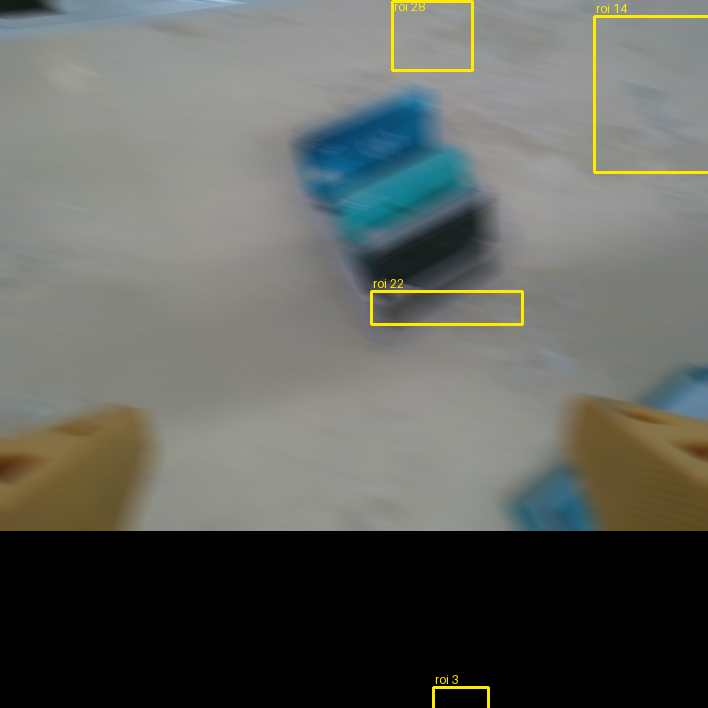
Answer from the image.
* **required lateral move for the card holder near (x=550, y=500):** right
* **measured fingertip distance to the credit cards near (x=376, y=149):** 20.8 cm
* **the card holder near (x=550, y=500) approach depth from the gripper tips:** 8.8 cm
